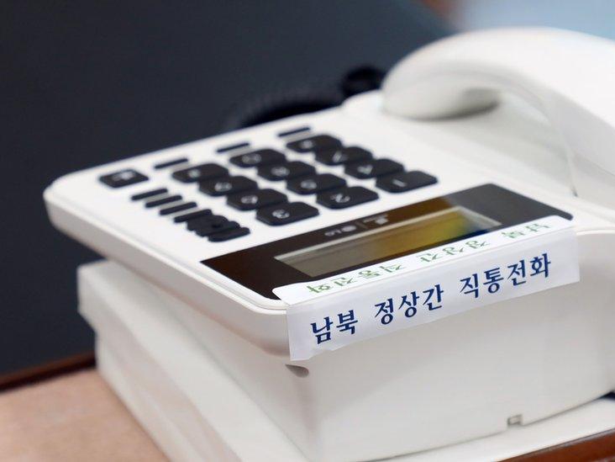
1. What's the distance between point column 495, row 76 and the black button seen at column 405, row 181?
A) 56 mm B) 94 mm
A
2. From the viewpoint of this shot, is the yellow display screen seen at column 388, row 241 under 1000 mm away?
A) Yes B) No
A
3. Tell me if the white paper label seen at column 430, row 284 is beyond 200 mm from the camera.
A) No B) Yes
B
4. I want to know how far the telephone handset seen at column 595, row 112 is from the yellow display screen seen at column 388, row 241.
A) 86 mm B) 26 mm C) 15 mm D) 48 mm
A
5. Tell me the distance from the viewpoint to the telephone keypad seen at column 270, row 196.
A) 605 mm B) 385 mm
A
6. How far would I have to move to get from the white paper label seen at column 430, row 284 to the telephone keypad seen at column 270, row 196 in a straight line?
A) 100 mm B) 165 mm C) 271 mm D) 445 mm
A
